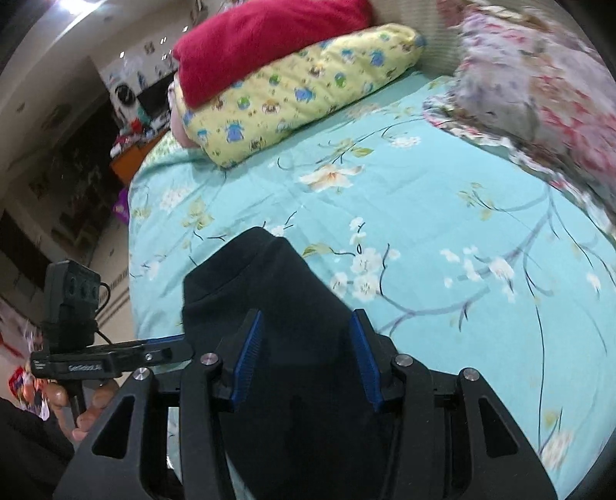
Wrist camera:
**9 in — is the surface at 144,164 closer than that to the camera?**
no

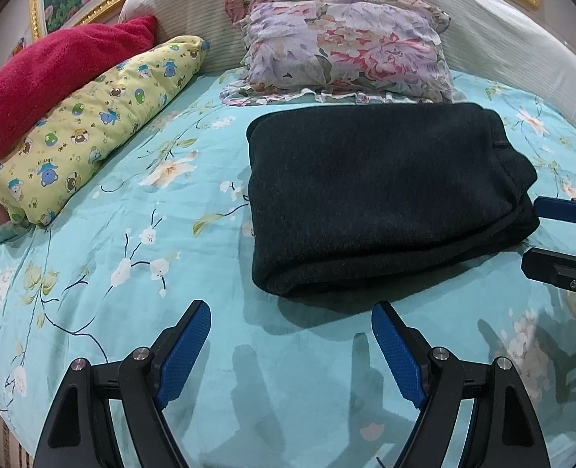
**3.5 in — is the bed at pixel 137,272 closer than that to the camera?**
no

